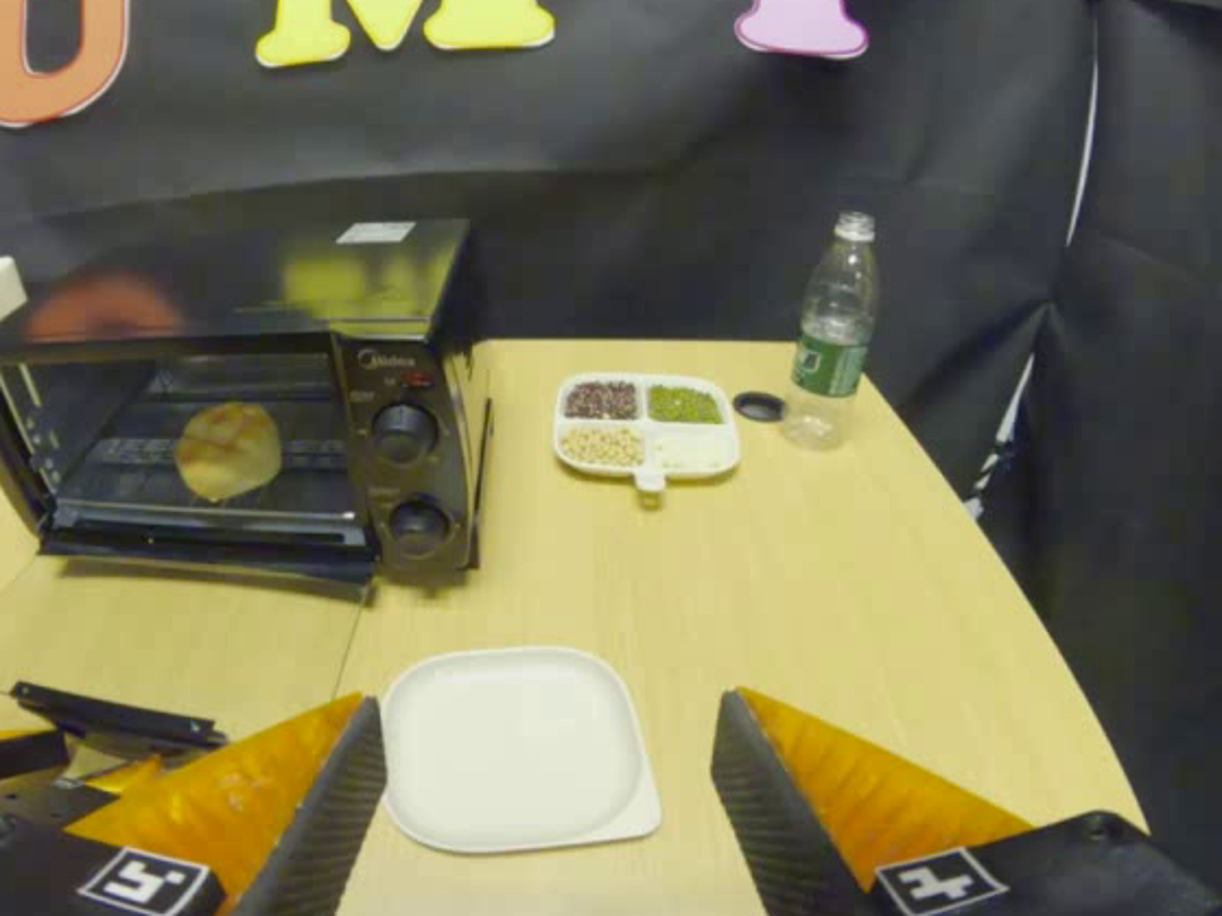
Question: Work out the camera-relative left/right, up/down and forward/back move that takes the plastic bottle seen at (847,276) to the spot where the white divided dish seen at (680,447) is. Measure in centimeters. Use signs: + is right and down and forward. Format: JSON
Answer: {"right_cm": -12.0, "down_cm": 14.8, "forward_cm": 7.2}

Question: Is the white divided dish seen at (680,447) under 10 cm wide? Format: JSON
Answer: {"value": false}

